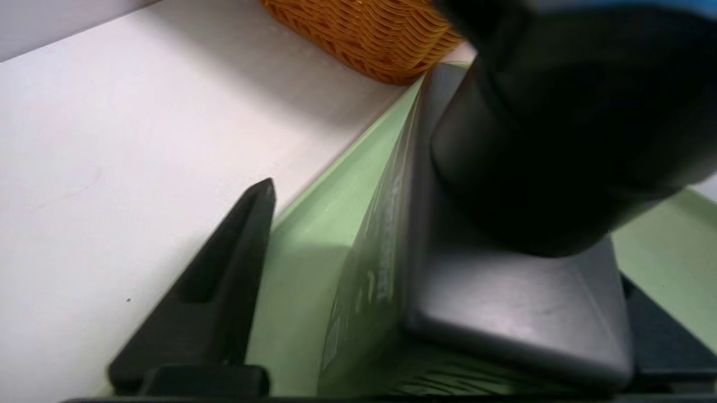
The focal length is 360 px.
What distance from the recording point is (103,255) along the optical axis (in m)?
0.146

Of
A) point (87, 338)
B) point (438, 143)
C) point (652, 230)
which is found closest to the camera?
point (438, 143)

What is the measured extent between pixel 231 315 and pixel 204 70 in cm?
18.5

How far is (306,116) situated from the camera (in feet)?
0.683

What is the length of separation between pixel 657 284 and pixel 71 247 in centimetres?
28.1

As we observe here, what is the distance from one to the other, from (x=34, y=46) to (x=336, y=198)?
7.33 inches

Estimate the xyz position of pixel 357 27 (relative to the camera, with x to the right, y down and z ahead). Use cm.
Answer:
(0.0, -9.9, 20.1)

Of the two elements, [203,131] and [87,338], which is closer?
[87,338]

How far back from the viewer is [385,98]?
0.225 meters

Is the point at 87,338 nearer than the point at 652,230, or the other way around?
the point at 87,338

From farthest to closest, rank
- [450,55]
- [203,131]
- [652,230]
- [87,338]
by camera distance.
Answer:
[450,55] > [652,230] > [203,131] > [87,338]

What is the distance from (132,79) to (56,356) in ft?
0.483

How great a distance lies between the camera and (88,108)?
0.606 ft

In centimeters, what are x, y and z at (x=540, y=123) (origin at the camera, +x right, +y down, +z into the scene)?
(2.2, -1.0, 4.4)

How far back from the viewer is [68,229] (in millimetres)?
150

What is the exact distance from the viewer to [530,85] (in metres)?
0.042

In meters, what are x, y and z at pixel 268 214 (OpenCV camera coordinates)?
(-0.028, 0.003, 0.115)

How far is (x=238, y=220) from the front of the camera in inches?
3.93

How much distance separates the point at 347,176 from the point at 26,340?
0.142 m

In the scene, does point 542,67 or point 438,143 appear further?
point 438,143

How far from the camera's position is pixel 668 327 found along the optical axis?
0.233ft

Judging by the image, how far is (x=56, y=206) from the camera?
15.4 centimetres

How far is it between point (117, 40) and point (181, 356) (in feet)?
0.742
